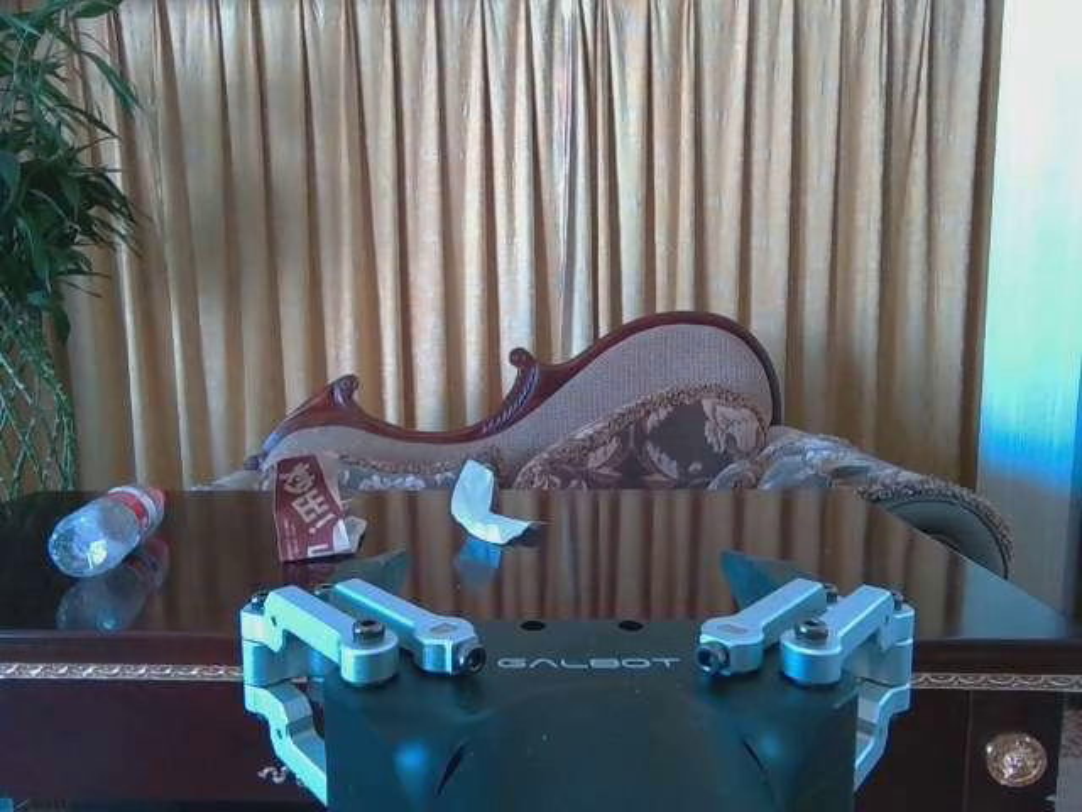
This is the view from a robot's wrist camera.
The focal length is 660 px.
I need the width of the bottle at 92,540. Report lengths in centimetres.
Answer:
6.1 centimetres
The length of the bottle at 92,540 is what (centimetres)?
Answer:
13.4 centimetres
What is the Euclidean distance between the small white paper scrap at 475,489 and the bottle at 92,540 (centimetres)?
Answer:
38.1 centimetres
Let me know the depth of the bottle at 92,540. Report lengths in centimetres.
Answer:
61.8 centimetres
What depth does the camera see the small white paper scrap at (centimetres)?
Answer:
76.6 centimetres
